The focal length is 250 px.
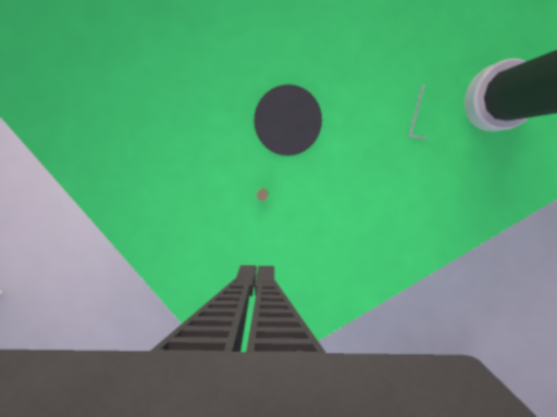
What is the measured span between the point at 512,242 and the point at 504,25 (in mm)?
1397

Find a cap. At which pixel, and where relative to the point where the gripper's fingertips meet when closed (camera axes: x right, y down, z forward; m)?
[262, 194], offset (-0.010, -0.059, 0.205)

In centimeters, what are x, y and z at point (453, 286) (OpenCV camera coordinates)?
(94.7, 42.2, 134.9)

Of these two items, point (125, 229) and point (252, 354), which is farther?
point (125, 229)

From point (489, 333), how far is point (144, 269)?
1.831m

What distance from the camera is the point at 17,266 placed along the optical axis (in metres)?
1.349

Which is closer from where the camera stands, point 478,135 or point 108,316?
point 478,135

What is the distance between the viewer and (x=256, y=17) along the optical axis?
13.19 inches

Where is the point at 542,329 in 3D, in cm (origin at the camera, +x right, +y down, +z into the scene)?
(148.1, 68.1, 139.6)

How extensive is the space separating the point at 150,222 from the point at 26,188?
1.390 meters

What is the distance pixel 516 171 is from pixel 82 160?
2.139ft

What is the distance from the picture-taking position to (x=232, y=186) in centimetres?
38.1

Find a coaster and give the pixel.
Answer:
[287,119]

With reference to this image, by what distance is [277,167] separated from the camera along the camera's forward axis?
375mm

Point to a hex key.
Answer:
(416, 116)

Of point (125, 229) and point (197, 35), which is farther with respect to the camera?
point (125, 229)

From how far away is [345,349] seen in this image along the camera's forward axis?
1433mm

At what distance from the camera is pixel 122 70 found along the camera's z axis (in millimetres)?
349

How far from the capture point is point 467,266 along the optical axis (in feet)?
4.348

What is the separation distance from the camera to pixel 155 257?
0.405 m
